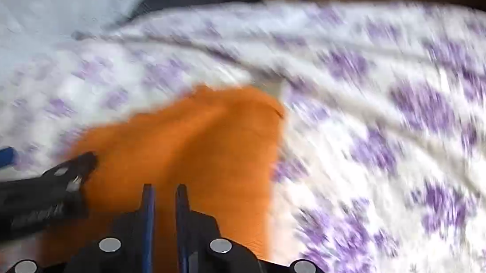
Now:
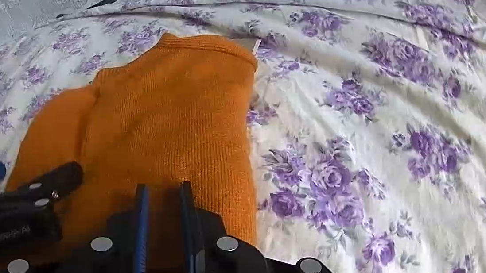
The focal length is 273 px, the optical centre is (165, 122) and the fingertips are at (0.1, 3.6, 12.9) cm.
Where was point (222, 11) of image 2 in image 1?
[248, 47]
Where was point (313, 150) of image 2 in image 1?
[338, 210]
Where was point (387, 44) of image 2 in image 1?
[412, 88]
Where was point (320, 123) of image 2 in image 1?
[346, 181]
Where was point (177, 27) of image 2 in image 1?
[204, 62]
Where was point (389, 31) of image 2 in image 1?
[413, 72]
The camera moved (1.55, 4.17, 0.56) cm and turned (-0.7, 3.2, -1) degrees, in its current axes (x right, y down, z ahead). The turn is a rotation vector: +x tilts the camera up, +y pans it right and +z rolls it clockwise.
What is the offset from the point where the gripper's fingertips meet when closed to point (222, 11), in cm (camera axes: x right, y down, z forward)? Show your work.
In image 1: (248, 47)
Lens distortion: too large to triangulate
Depth: about 30.0 cm
Right of the camera: about 6.7 cm
Down from the camera: about -13.2 cm
Offset = (right, down, depth) - fingertips = (6.7, -13.2, 30.0) - (0.1, 3.6, 12.9) = (6.6, -16.8, 17.1) cm
Between the fingers? no
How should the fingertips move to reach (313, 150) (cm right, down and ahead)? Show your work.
In image 1: (338, 210)
Lens distortion: too large to triangulate
Depth: about 15.3 cm
Right of the camera: about 9.3 cm
Down from the camera: about 1.8 cm
Offset = (right, down, depth) - fingertips = (9.3, 1.8, 15.3) - (0.1, 3.6, 12.9) = (9.2, -1.8, 2.4) cm
Between the fingers? no
